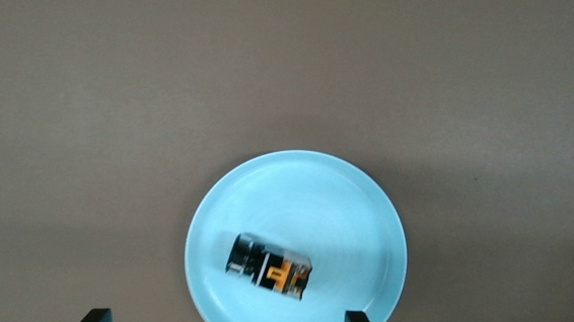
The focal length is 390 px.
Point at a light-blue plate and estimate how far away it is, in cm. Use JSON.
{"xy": [306, 202], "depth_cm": 34.1}
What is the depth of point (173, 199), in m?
0.351
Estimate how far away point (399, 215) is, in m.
0.344
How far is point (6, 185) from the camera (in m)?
0.355
